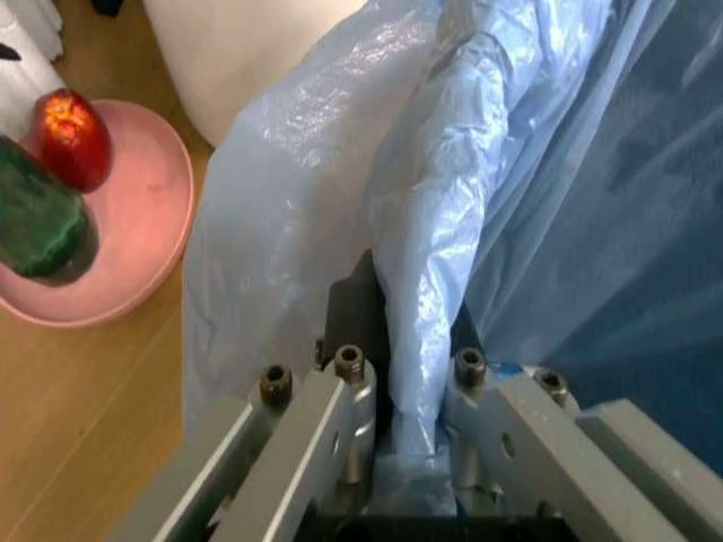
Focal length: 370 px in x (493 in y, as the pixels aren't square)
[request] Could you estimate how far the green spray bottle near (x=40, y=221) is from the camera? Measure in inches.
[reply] About 14 in.
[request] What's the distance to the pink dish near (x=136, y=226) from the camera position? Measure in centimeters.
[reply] 42 cm or so.
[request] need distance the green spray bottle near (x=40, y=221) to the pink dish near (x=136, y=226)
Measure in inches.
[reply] 3 in
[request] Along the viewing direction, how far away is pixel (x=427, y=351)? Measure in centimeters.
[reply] Depth: 10 cm.
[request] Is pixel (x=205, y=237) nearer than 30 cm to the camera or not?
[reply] Yes
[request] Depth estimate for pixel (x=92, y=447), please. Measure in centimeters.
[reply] Its depth is about 35 cm.
